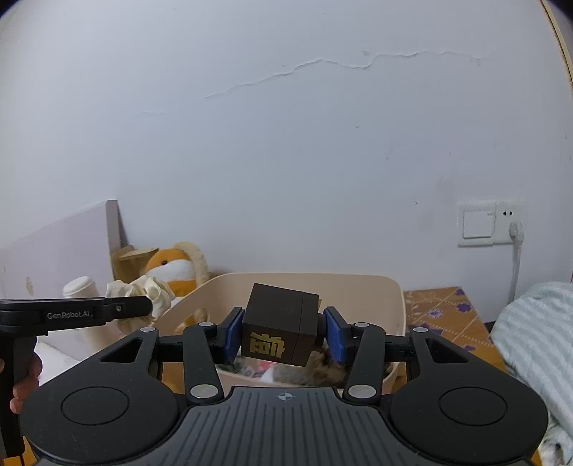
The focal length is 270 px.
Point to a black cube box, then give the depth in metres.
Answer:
[281,324], 0.121 metres

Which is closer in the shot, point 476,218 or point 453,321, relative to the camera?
point 453,321

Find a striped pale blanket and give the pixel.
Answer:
[537,330]

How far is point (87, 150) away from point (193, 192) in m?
0.406

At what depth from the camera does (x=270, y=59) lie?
0.411 m

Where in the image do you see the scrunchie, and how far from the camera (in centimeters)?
(143, 292), 24.9 centimeters

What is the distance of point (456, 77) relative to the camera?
34.0cm

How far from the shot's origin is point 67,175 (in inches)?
24.63

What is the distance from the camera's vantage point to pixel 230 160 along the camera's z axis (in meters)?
0.503

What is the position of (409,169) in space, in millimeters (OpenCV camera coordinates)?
(223, -150, 432)

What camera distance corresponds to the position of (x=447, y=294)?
462 mm

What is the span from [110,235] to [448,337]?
30.37 inches

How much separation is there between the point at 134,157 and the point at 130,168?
0.032 m

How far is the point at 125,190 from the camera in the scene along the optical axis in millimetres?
587

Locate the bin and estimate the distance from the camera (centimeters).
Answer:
(358, 287), 36.1 centimeters

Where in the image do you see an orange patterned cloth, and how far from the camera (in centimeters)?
(444, 312), 41.3 centimeters

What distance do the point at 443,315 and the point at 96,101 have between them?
37.98 inches

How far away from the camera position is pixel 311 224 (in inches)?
20.21

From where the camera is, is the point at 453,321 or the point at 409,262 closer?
the point at 453,321

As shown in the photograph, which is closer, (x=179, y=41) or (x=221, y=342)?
(x=221, y=342)

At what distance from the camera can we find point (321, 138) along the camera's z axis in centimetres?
45.1

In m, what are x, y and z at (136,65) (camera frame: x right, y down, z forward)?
(-0.366, -0.457, 0.458)
